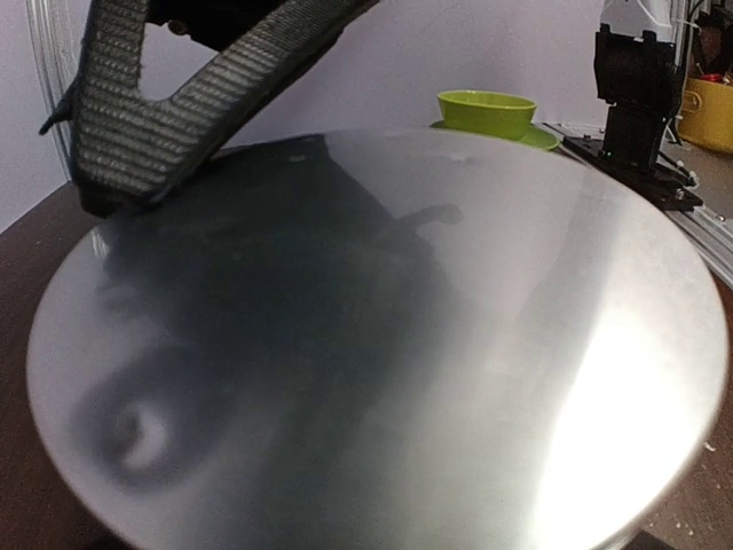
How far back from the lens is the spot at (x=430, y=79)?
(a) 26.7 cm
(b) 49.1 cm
(b)
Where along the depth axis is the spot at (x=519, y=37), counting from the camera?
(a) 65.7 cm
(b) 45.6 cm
(b)
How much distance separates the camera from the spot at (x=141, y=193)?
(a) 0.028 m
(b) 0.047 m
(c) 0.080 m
(b)
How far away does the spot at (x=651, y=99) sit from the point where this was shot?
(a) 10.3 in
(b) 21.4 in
(a)
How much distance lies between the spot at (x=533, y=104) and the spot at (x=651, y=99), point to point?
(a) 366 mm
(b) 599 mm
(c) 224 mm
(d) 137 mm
(d)
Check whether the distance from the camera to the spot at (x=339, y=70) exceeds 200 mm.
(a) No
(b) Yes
(b)
